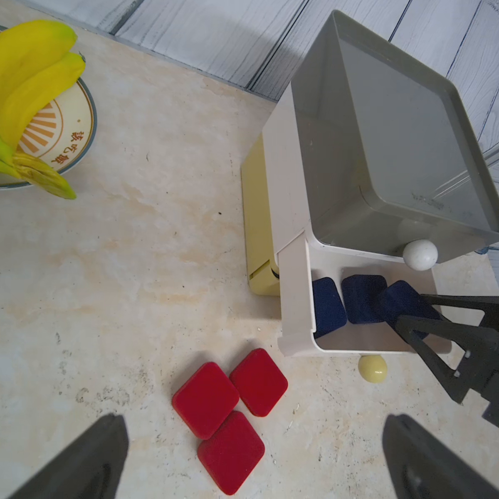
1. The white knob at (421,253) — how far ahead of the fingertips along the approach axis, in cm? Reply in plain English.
The fingertips would come level with the white knob at (421,253) after a forward move of 16.9 cm.
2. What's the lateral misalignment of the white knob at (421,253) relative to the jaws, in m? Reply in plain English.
To be in line with the white knob at (421,253), the fingertips should slide 0.160 m right.
